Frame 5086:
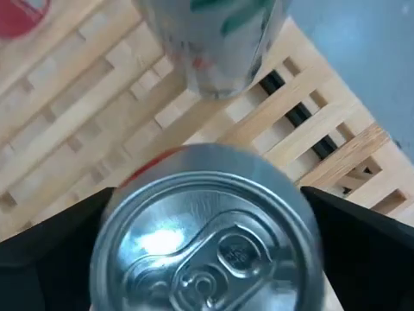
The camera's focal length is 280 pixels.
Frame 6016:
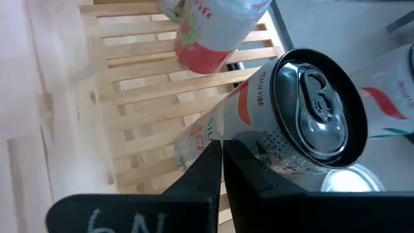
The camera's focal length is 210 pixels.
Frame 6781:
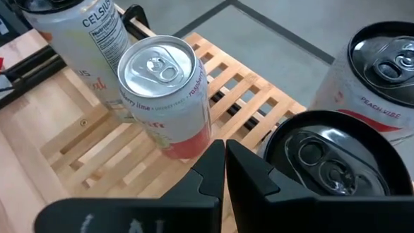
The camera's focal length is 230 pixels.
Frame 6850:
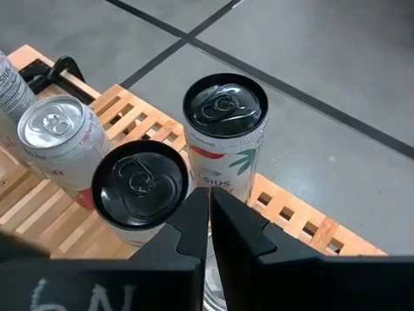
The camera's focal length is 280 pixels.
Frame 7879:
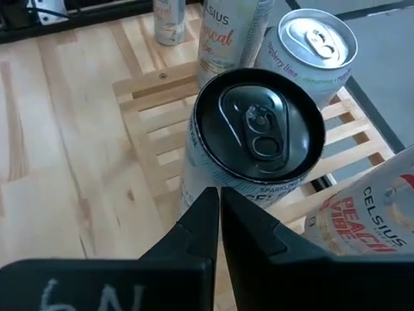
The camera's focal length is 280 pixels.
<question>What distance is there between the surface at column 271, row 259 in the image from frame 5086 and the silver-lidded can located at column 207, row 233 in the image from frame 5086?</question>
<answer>roughly 1.7 centimetres</answer>
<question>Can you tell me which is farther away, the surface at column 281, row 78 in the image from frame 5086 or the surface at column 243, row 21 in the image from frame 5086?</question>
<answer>The surface at column 281, row 78 in the image from frame 5086 is the more distant one.</answer>
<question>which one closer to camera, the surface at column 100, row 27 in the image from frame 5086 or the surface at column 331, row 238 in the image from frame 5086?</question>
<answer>The surface at column 331, row 238 in the image from frame 5086 is in front.</answer>
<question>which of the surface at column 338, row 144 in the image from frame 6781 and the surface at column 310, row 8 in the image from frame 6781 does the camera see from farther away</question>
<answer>The surface at column 310, row 8 in the image from frame 6781 is deeper.</answer>
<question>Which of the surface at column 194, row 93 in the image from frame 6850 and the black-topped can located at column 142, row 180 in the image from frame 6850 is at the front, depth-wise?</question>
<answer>The black-topped can located at column 142, row 180 in the image from frame 6850 is in front.</answer>
